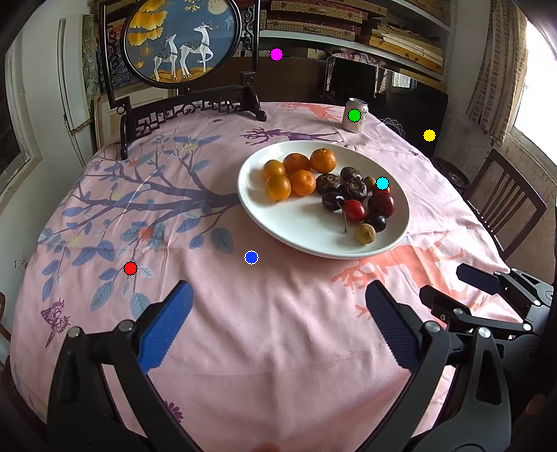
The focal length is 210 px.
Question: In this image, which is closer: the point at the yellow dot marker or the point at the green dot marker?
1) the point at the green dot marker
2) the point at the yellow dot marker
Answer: 1

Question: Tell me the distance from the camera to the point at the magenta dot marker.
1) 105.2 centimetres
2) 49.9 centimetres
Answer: 1

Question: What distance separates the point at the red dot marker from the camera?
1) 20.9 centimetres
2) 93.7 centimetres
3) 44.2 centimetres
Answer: 1

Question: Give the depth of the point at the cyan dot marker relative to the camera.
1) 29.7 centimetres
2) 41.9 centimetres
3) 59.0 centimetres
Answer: 1

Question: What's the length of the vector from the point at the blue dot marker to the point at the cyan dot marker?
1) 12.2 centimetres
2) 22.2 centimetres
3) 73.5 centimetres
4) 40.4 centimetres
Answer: 2

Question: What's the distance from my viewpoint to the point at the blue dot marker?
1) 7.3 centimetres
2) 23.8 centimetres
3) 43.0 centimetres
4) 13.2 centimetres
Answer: 2

